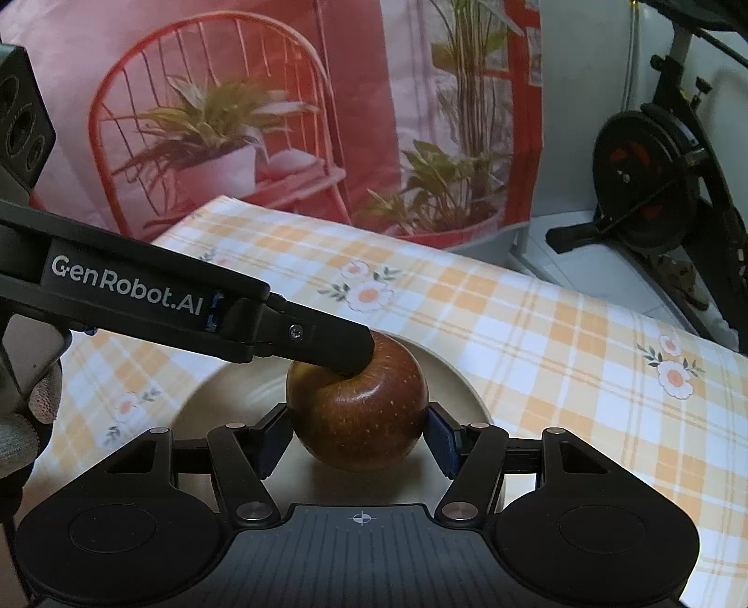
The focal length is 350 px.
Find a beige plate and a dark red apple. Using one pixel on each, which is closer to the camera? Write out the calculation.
Beige plate: pixel (240, 393), depth ~ 22.5 cm
Dark red apple: pixel (359, 423), depth ~ 11.5 cm
Comparison: 11.5 < 22.5
Closer to the camera: dark red apple
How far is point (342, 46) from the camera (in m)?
0.433
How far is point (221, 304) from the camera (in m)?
0.071
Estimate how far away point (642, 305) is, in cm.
84.5
